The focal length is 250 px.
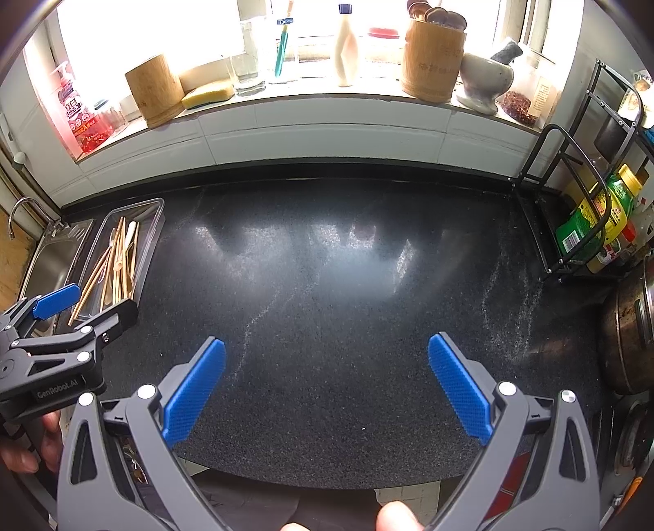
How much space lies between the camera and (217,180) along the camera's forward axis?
0.463 m

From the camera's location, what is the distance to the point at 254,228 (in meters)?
0.406

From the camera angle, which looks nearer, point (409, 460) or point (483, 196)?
point (409, 460)

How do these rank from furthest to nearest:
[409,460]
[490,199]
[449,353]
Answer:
1. [490,199]
2. [409,460]
3. [449,353]

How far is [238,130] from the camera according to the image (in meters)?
0.375

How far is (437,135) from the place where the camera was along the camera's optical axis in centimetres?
36.4

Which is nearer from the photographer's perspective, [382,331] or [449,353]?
[449,353]

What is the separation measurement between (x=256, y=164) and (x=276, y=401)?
0.406 m

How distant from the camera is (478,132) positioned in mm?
339

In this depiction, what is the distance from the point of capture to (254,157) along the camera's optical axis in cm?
43.2

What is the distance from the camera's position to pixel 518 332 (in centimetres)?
30.0

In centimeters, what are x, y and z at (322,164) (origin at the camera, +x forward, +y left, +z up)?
(43.5, 1.1, 19.1)

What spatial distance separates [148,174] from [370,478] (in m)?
0.705

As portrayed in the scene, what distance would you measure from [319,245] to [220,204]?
21.8 centimetres

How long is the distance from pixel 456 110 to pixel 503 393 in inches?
16.63

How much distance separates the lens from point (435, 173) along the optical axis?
1.409 ft

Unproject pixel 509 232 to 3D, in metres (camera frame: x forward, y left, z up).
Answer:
(0.389, -0.347, 0.069)
